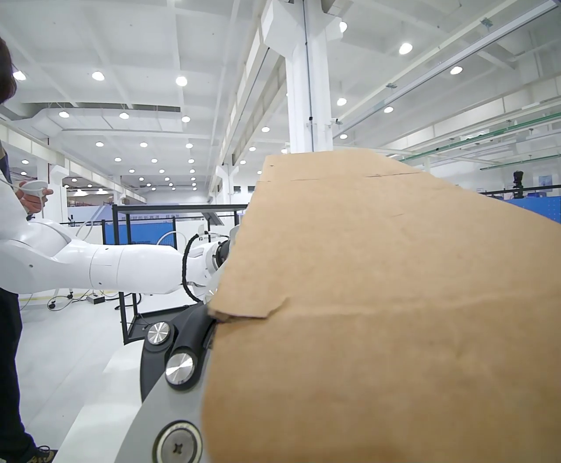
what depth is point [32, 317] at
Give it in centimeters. 222 cm
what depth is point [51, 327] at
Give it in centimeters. 201 cm
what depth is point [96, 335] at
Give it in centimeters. 186 cm
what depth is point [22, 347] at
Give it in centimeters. 164 cm
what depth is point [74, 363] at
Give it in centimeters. 146 cm
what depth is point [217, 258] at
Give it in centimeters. 34 cm
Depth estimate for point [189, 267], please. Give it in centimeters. 38 cm
